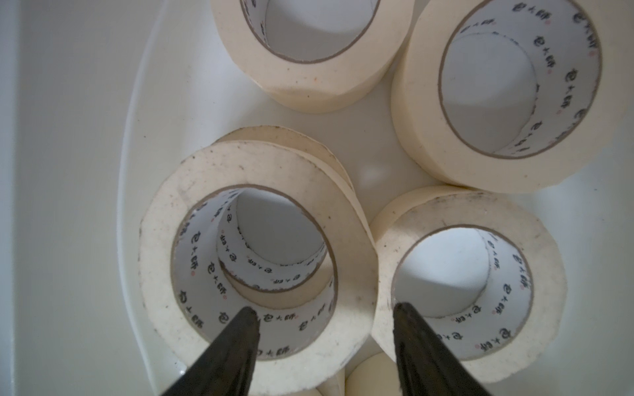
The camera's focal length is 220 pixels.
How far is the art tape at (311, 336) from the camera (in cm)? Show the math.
Actual span ≈ 11.4 cm
Opposite edges: (139, 264), (376, 269)
Span in pixels = √((376 − 139)² + (269 − 264)²) = 237 px
Distance from the camera = focal length × actual span ÷ span in pixels = 220 × 11.4 ÷ 237 = 10.6 cm
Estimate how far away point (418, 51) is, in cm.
12.5
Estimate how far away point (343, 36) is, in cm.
15.6
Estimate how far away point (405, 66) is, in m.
0.13
